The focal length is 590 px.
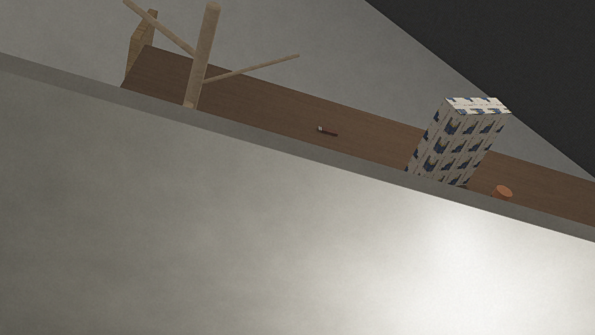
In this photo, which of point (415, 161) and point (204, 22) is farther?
point (415, 161)

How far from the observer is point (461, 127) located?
1.26m

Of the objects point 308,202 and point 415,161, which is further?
point 415,161

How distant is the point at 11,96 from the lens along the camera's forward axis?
39.2 cm

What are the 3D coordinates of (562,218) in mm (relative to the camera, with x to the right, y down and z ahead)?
(205, 40, 455)

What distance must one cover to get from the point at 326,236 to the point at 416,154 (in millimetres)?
929

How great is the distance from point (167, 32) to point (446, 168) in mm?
793

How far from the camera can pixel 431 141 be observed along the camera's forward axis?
130.3 cm

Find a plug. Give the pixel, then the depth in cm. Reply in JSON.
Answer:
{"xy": [328, 131], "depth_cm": 141.4}

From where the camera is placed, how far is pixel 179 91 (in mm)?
1361

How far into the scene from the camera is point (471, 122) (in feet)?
4.14

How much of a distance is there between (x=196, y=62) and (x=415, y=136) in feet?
2.98

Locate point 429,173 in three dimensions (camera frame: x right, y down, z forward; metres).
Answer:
(0.298, 0.013, 1.329)

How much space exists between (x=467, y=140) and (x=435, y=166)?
0.09m

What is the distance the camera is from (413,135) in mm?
1543

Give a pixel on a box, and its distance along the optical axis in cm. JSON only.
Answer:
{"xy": [458, 139], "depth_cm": 128.6}

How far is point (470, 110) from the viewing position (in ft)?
4.10

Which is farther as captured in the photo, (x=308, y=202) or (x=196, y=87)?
(x=196, y=87)

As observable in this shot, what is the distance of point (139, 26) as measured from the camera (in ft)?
7.45
